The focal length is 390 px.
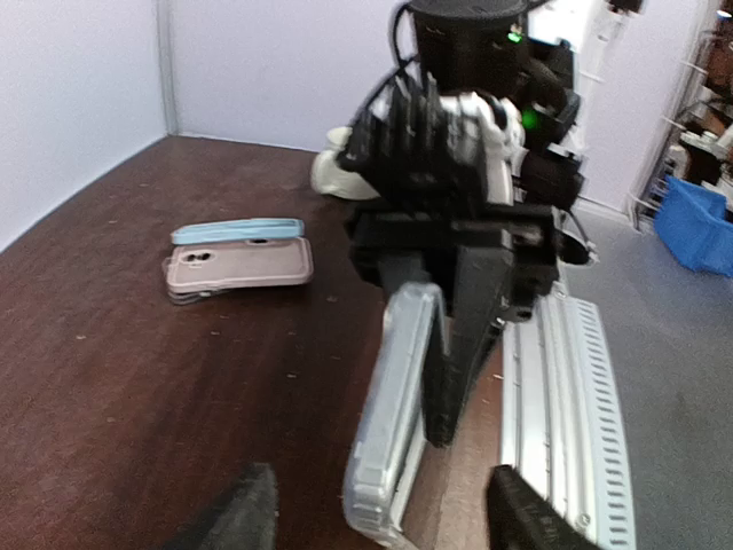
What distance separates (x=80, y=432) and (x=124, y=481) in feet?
0.215

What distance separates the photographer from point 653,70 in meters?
0.475

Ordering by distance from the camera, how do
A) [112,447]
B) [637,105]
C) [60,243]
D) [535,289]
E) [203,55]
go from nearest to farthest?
[535,289] → [112,447] → [60,243] → [637,105] → [203,55]

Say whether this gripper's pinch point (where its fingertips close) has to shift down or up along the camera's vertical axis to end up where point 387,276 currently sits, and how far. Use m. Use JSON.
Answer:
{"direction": "up", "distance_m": 0.057}

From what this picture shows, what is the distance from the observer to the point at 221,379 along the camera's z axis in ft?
1.017

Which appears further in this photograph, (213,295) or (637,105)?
(637,105)

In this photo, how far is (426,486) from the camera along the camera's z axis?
26.1 centimetres

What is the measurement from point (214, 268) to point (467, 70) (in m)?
0.326

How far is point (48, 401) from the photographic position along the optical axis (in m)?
0.255

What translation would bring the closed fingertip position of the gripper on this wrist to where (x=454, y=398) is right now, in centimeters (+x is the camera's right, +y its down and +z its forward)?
(3.0, -0.9, 5.4)

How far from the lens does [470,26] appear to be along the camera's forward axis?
0.473 ft

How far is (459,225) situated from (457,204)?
0.012m

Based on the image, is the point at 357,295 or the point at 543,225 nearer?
the point at 543,225

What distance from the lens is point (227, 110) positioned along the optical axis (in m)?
0.748

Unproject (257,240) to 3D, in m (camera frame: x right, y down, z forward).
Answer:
(-0.137, -0.053, 0.427)

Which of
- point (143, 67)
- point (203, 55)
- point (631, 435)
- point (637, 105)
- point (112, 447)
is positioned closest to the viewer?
point (112, 447)

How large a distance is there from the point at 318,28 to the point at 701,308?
0.816 m

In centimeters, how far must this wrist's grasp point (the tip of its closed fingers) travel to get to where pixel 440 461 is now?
20.8

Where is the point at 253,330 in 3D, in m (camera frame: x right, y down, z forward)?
(-0.118, 0.042, 0.357)

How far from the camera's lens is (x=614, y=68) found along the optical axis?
1.646 ft

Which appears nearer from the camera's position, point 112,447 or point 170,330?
point 112,447

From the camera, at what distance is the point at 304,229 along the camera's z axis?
49.1 cm

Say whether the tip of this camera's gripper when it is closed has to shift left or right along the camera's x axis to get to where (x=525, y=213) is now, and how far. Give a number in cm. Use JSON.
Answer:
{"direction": "right", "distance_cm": 6.7}

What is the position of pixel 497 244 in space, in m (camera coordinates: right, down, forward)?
(0.052, -0.018, 0.161)

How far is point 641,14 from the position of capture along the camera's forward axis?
1.389ft

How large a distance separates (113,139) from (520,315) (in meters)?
0.768

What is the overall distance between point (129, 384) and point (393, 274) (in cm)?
27.2
